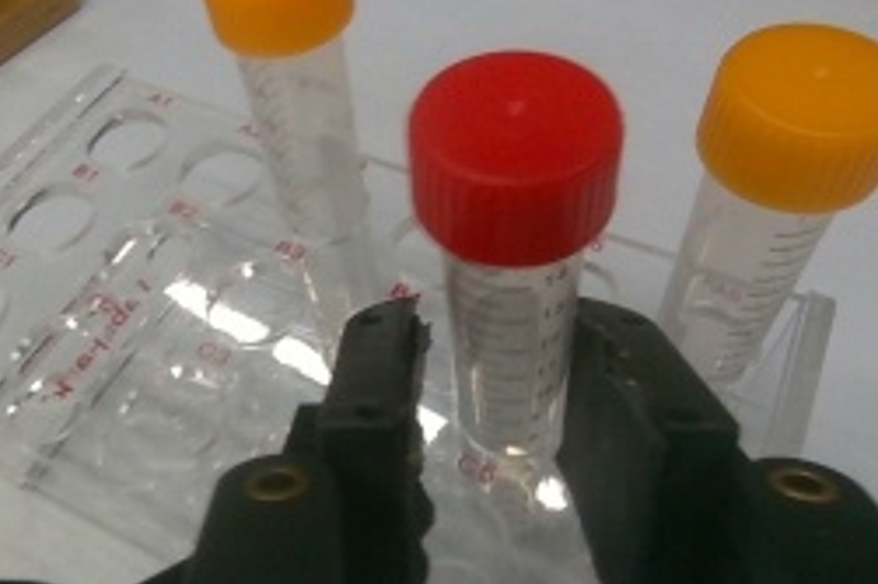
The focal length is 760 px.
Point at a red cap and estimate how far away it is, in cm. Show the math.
Position in the image: (515, 117)
Opposite edges: (515, 54), (515, 264)
Size in pixels = 264 - 54 = 210 px
Real size ≈ 1.7 cm
Distance from the camera = focal length · real size / size in pixels = 760 · 1.7 / 210 = 6.2 cm
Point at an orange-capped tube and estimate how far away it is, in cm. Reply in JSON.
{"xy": [813, 99], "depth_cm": 8.0}
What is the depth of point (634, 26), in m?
0.281
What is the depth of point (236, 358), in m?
0.128
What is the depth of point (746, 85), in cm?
8.2
